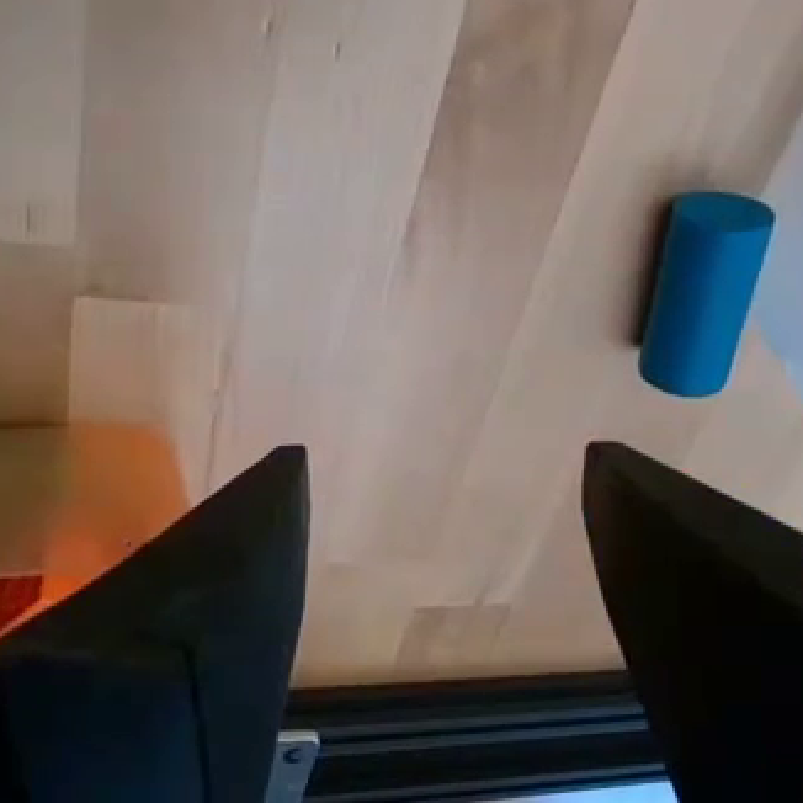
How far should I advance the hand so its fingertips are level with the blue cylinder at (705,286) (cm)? 14.0 centimetres from the fingertips.
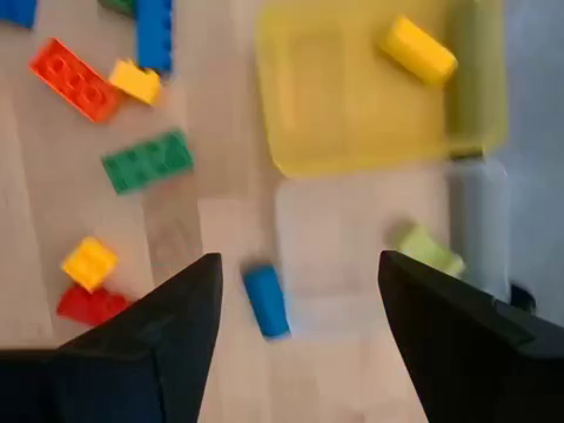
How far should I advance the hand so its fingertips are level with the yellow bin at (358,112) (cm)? 25.9 centimetres from the fingertips.
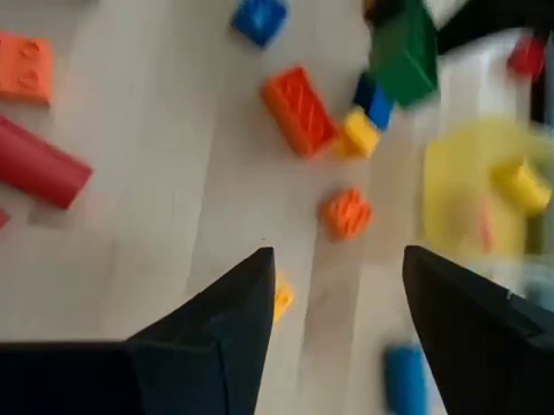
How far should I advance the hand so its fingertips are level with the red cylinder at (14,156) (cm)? 8.6 centimetres from the fingertips.
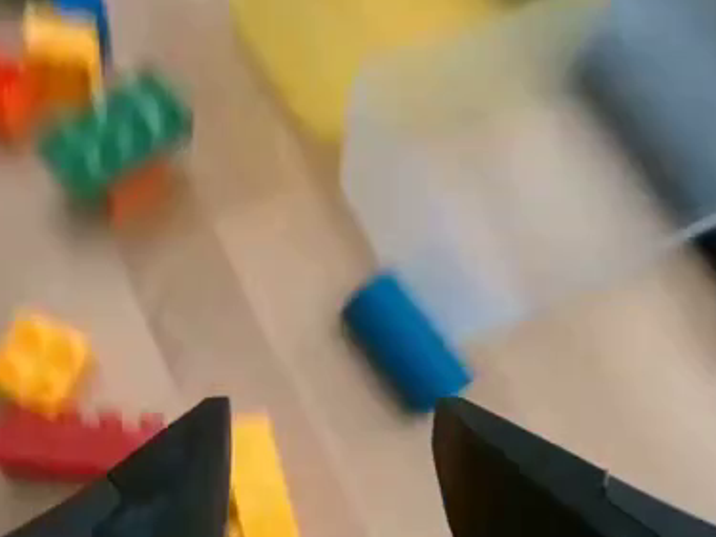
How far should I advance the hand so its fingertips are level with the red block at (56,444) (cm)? 9.9 centimetres from the fingertips.
